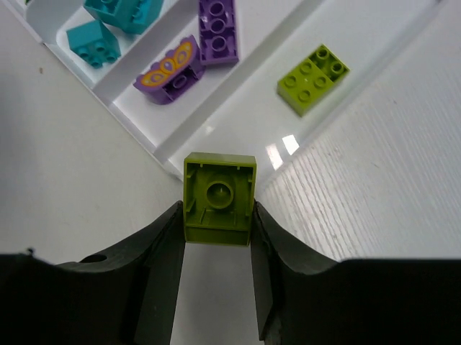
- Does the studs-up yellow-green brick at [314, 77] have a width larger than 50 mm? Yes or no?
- No
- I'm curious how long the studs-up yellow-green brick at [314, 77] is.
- 51 mm
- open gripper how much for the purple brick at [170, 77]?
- 34 mm
